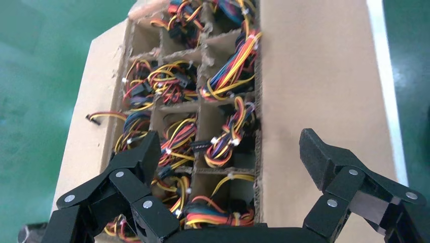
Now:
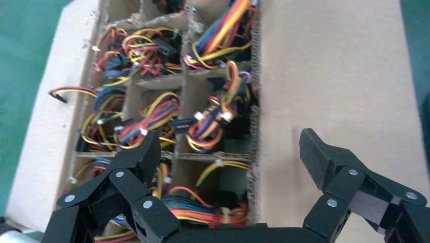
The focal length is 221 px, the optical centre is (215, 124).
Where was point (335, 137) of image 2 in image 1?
hidden
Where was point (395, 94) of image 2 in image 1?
[372, 119]
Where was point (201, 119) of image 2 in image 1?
[215, 142]
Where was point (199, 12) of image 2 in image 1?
[210, 48]
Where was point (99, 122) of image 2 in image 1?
[128, 141]
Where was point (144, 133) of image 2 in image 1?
[168, 152]
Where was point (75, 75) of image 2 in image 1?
[106, 101]
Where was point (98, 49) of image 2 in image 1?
[125, 79]
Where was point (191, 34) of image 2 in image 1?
[205, 67]
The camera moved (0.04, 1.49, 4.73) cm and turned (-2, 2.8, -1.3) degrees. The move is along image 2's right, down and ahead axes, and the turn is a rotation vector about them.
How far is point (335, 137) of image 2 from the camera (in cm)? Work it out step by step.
Match in image 1: hidden, so can't triangulate
Estimated depth: about 16.7 cm
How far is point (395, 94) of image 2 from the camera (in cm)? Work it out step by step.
Match in image 1: (372, 119)
Lens distortion: small
With the camera's turn undone = (372, 119) rotated by (2, -2.8, 1.3) degrees = (357, 115)
Shift in x = 357 - 395 = -38 px
Pixels from centre = 357 - 215 = 142 px
Depth = (focal length * move right - pixels from centre * move ahead) / shift = (221 * 0.04 - 142 * 4.73) / (-38) = (8.84 - 671.66) / (-38) = -662.82 / (-38) = 17.4 cm
